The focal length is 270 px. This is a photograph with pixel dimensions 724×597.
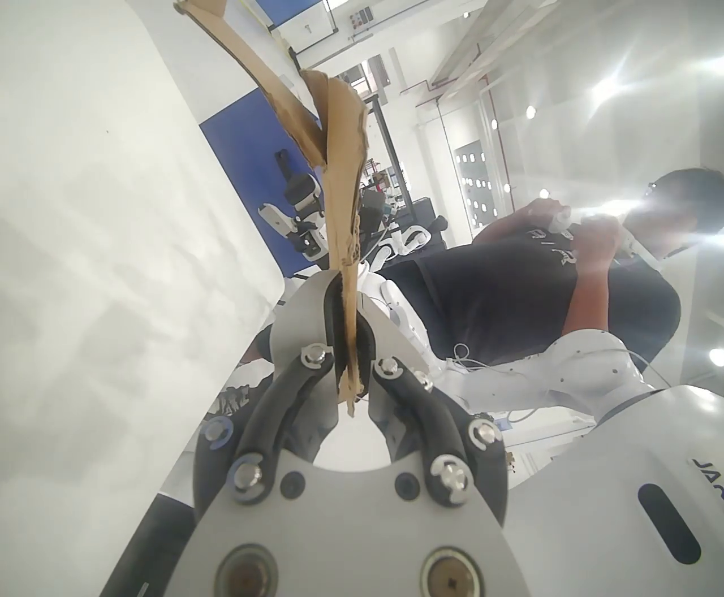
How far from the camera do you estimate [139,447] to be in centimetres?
23.8

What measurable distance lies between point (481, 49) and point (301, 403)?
8237 mm

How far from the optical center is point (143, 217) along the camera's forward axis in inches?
12.89

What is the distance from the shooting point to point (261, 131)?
58.6 centimetres

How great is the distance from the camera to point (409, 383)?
84mm

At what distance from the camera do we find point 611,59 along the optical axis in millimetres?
3414

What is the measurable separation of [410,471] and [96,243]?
355 millimetres

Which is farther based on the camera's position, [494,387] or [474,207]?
[474,207]

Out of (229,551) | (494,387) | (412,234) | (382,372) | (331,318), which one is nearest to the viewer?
(229,551)

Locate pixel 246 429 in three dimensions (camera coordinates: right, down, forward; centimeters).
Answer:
(-2.8, 3.5, 7.0)

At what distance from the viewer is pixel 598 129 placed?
4068mm

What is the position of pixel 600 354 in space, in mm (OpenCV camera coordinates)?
(378, 86, 391)

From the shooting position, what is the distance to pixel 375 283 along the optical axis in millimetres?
458

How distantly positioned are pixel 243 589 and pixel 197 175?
54.8cm

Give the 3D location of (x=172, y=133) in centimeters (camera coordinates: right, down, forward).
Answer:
(-29.7, -27.3, 42.8)

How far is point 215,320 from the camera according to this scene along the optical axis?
1.272 ft

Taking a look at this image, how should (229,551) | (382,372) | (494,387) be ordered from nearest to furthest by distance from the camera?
(229,551) < (382,372) < (494,387)

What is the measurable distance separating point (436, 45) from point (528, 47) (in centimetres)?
187.0

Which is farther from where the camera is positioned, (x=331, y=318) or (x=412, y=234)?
(x=412, y=234)

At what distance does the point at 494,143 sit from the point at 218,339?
7.875 m

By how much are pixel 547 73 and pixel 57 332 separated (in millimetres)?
7204

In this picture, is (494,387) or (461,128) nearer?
(494,387)

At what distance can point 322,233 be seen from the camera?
0.398m
